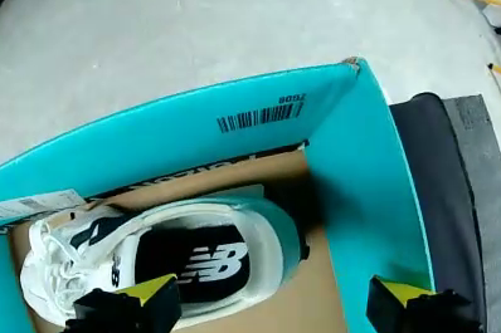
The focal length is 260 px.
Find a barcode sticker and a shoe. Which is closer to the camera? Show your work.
Barcode sticker: at (283, 112), depth ≈ 12.9 cm
Shoe: at (229, 250), depth ≈ 18.7 cm
Compare the depths: 12.9 < 18.7
Closer to the camera: barcode sticker
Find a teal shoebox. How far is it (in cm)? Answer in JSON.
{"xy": [325, 109], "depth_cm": 13.9}
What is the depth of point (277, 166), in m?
0.241
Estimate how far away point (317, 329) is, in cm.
22.5
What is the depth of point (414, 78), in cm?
113.7
